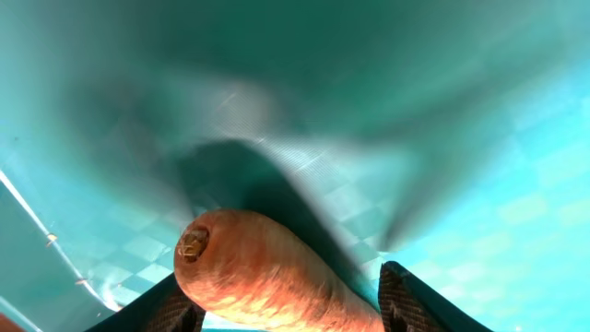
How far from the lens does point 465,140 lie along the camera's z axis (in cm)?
7.2

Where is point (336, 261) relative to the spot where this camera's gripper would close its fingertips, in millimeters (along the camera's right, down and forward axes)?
(15, -1, 9)

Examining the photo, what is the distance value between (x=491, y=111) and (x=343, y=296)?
69mm

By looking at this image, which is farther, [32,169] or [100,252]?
[100,252]

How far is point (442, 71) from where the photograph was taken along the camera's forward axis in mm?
60

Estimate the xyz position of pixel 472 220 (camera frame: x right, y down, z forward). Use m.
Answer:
(0.054, 0.017, 0.091)

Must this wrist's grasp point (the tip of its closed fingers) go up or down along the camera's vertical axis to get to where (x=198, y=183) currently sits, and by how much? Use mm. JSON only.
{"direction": "up", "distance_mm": 29}

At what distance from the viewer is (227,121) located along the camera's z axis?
2.64 inches

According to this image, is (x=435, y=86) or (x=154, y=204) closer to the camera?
(x=435, y=86)

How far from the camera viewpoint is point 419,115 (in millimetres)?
67

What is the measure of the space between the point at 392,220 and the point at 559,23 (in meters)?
0.059

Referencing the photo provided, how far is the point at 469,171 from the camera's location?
78mm

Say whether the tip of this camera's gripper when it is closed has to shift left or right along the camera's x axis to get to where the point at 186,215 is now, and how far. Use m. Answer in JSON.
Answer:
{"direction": "left", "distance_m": 0.031}

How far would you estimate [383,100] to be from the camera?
0.064 metres

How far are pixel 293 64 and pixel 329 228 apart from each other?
0.173ft

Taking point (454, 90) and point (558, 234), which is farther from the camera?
point (558, 234)

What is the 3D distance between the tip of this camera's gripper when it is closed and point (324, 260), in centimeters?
1.4

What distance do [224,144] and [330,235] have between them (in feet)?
0.150

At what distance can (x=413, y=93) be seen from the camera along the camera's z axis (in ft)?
0.208

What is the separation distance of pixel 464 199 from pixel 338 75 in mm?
54

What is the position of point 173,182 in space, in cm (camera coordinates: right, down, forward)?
(-3.2, 0.4, 7.9)

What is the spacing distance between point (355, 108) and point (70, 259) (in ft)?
0.349

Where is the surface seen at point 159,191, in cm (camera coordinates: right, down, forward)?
(-3.7, 0.7, 8.1)

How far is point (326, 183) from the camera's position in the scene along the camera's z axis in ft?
0.263

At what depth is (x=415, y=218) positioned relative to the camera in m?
0.090
